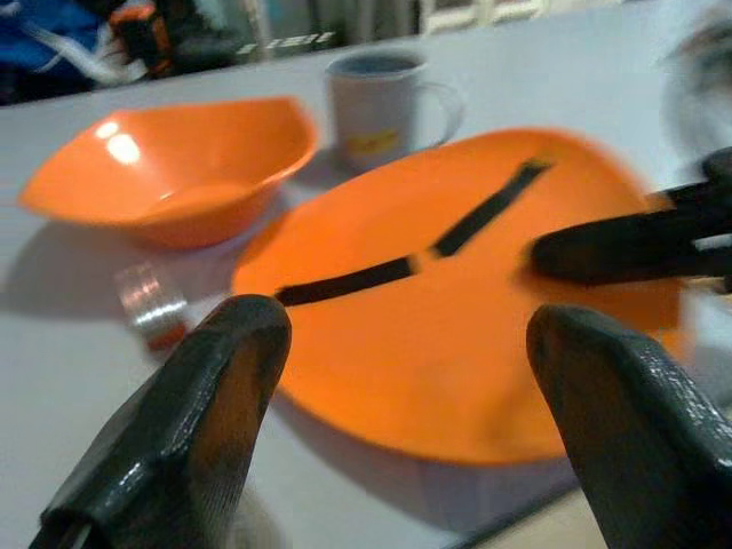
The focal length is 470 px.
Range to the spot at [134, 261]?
~30.2 cm

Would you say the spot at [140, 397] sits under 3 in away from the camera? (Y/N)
Y

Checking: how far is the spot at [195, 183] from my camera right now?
~37.0 cm

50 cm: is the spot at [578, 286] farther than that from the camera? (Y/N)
N

